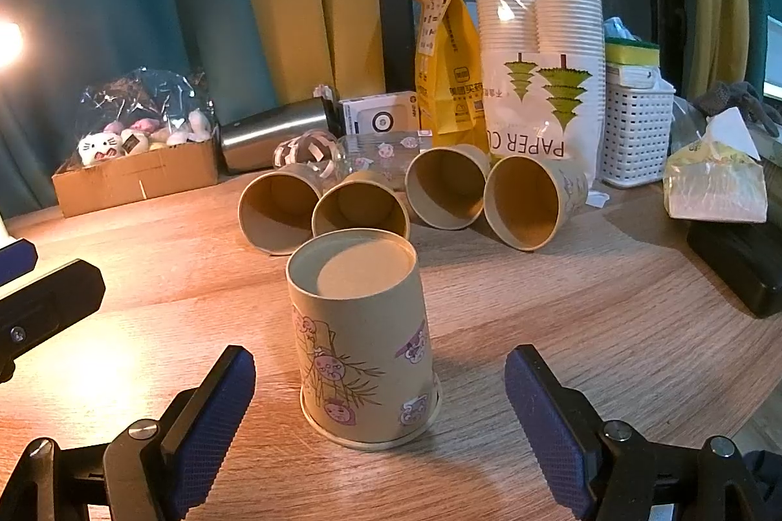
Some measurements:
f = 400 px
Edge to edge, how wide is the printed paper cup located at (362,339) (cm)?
Something like 5.5 centimeters.
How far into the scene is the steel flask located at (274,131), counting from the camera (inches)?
It's 20.2 inches away.
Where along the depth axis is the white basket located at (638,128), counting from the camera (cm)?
The depth is 35.7 centimeters.
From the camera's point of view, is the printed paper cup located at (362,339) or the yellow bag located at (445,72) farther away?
The yellow bag is deeper.
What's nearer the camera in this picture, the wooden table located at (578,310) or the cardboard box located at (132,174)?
the wooden table
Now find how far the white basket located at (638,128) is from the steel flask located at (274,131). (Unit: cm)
Around 45.3 centimeters, point to point.
